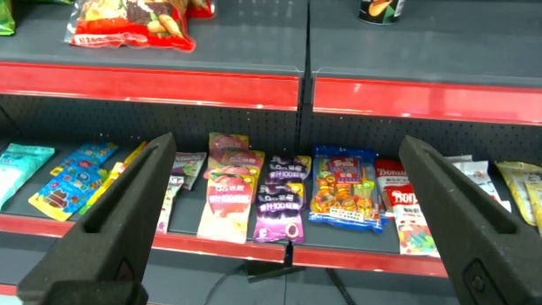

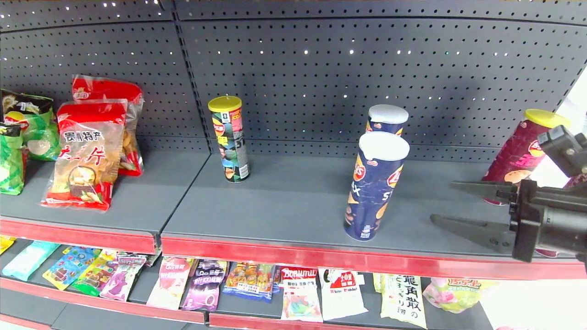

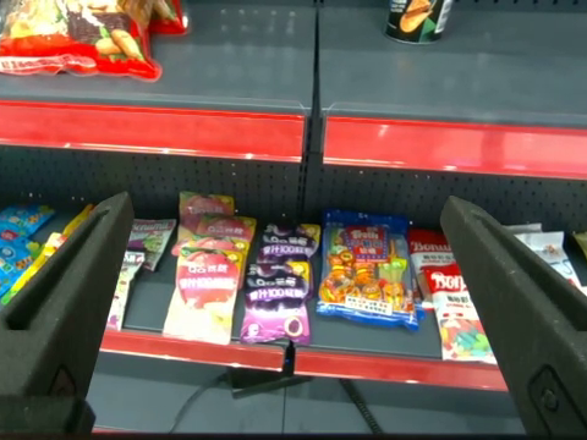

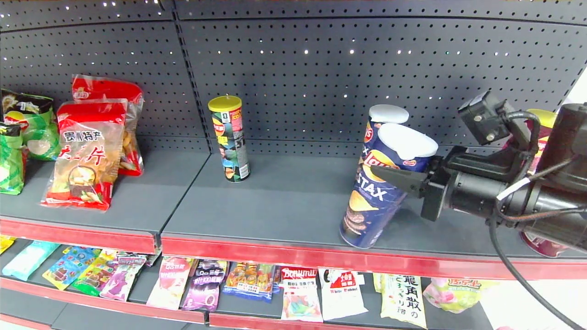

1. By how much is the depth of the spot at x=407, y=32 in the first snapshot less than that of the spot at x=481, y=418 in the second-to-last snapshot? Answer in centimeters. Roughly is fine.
49 cm
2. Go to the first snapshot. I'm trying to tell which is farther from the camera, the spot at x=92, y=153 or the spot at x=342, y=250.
the spot at x=92, y=153
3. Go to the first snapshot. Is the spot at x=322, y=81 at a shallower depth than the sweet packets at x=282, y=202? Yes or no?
yes
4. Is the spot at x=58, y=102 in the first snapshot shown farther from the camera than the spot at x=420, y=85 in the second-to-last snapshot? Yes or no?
yes
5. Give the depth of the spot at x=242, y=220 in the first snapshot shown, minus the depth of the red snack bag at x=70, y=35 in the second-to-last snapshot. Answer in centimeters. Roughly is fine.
27 cm
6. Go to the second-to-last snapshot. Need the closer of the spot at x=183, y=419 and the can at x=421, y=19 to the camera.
the can at x=421, y=19
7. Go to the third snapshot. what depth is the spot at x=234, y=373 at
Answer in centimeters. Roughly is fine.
92 cm
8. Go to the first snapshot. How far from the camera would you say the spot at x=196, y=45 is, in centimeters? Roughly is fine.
41 cm
